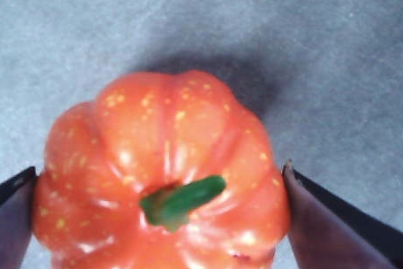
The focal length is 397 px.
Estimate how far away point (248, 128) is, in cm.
10.8
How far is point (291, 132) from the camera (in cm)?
15.6
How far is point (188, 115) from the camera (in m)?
0.10
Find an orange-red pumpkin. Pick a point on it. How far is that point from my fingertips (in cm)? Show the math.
Where the fingertips would meet: pixel (159, 177), depth: about 13.4 cm
Orange-red pumpkin: pixel (163, 225), depth: about 9.3 cm
Ahead = object depth - fingertip depth = 9.3 - 13.4 = -4.1 cm
Right of the fingertips: about 0.1 cm
Down from the fingertips: about 0.3 cm
Straight-line distance = sqrt(ahead^2 + right^2 + down^2) = sqrt((-4.1)^2 + 0.1^2 + 0.3^2) = 4.1 cm
